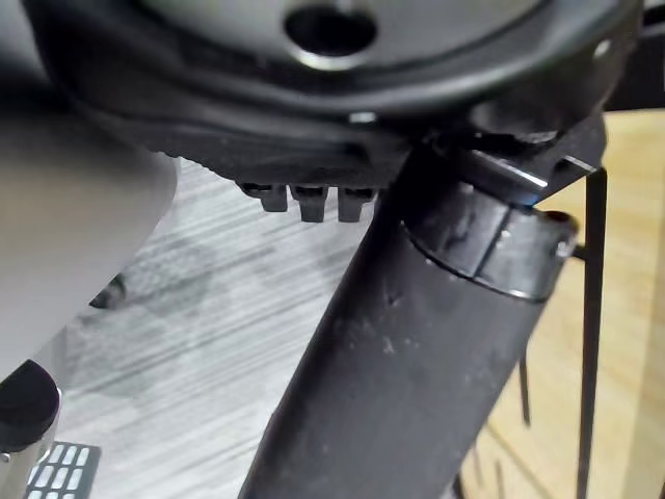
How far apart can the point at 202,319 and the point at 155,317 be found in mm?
91

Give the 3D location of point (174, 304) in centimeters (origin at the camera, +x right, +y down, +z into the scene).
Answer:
(-37.1, 7.6, 66.5)

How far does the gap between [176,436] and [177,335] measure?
301 millimetres

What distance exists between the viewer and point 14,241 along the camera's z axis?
7.1 centimetres

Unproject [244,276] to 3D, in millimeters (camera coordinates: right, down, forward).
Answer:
(-226, 17, 683)

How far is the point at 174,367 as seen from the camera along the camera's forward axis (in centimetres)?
71.9

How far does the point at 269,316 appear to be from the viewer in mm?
738

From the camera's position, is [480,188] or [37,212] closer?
[480,188]

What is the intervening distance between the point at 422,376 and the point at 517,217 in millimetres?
29

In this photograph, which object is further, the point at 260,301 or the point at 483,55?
the point at 260,301

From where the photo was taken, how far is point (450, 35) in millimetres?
38

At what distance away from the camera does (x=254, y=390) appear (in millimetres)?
807

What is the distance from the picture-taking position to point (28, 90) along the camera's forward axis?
2.43 inches

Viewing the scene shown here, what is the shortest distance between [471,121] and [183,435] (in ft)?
3.21

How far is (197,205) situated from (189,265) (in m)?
0.13

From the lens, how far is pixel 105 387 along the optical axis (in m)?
0.69

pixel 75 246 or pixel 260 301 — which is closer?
pixel 75 246

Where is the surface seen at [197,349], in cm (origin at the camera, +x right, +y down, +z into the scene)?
(-34.6, 18.8, 72.0)

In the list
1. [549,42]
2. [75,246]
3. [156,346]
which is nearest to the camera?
[549,42]

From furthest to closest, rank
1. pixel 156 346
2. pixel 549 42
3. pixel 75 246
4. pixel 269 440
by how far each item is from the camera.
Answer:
pixel 156 346
pixel 75 246
pixel 269 440
pixel 549 42

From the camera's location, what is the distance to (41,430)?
0.32 m

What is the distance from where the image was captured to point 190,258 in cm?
63.9

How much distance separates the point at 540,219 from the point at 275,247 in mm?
660
